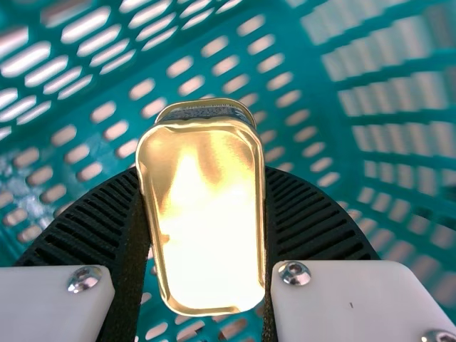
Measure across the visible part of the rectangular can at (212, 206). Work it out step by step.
True size ≈ 4.6 cm
Edge pixels: (147, 215), (263, 200)
Size in the image = √((263 − 147)² + (215 − 200)²) = 117 px
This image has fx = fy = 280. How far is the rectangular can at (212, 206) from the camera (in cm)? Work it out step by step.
Distance = focal length × true size ÷ size in the image = 280 × 4.6 ÷ 117 = 11.0 cm
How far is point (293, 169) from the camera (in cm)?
27.4
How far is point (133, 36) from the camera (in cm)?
17.8
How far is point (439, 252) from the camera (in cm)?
17.9
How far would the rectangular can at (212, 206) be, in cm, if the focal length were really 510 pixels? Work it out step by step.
Distance = focal length × true size ÷ size in the image = 510 × 4.6 ÷ 117 = 20.1 cm
